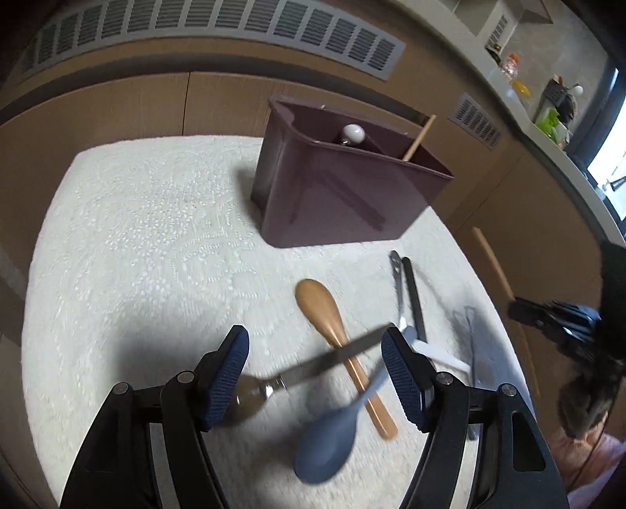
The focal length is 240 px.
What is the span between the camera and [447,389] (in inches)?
2.52

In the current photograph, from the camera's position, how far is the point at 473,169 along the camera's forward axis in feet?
1.90

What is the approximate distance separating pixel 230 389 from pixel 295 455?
0.268ft

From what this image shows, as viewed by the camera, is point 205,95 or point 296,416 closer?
point 296,416

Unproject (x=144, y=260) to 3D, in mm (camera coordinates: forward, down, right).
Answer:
(154, -3, -132)

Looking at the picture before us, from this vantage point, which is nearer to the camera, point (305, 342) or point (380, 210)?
point (305, 342)

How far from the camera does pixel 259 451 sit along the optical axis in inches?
4.42

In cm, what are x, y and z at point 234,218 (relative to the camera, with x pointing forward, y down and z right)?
(21.1, -4.2, -7.3)

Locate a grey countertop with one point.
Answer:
(520, 106)

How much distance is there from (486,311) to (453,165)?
0.45 metres

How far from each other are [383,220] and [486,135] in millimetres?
555

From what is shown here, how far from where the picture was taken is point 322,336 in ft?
0.58

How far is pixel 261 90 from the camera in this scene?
26.2 centimetres

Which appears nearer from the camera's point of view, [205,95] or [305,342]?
[305,342]

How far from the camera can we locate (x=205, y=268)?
0.566 feet

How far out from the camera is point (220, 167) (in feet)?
0.81

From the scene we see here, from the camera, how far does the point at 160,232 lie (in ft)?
0.57

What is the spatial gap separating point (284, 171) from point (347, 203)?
2.38 inches
